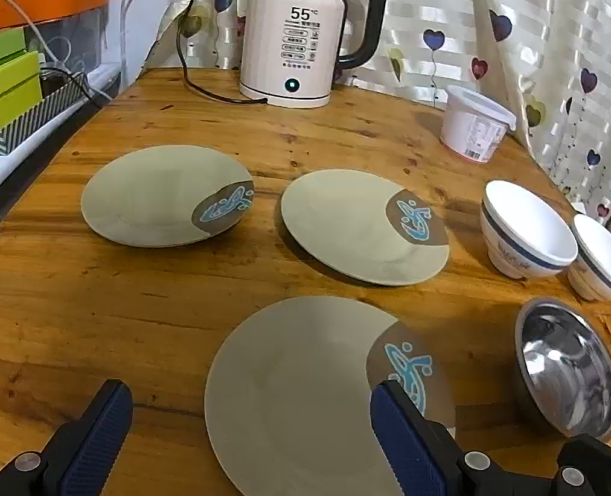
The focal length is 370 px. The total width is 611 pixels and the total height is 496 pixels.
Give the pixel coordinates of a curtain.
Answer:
(553, 3)

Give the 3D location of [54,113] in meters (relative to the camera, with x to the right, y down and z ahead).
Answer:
(-0.353, -0.210, 0.426)

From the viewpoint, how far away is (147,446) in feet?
0.54

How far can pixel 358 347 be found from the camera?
23.2 cm

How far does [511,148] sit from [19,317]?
792 mm

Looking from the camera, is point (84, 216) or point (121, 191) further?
point (121, 191)

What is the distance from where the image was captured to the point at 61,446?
2.48 inches

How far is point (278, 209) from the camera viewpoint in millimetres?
330

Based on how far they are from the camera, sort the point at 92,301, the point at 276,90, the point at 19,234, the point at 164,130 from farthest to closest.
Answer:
the point at 276,90
the point at 164,130
the point at 19,234
the point at 92,301

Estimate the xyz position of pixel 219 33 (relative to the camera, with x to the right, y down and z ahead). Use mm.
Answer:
(-143, -406, 598)

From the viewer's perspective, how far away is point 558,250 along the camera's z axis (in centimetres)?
31.2

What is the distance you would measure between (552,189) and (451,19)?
380 millimetres

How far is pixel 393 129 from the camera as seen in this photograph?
537mm

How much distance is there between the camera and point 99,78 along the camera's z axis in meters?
0.56

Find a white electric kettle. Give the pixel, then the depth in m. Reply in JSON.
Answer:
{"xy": [299, 40], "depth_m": 0.457}

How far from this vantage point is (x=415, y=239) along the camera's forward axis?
0.32 metres

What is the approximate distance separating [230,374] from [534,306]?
0.23 meters

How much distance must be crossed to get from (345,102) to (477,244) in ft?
1.13

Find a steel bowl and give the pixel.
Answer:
[571, 372]

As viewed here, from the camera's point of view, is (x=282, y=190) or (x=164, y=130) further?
(x=164, y=130)

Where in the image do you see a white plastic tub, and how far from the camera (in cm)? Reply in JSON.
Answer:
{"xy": [474, 124], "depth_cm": 47.8}

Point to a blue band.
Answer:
(514,243)
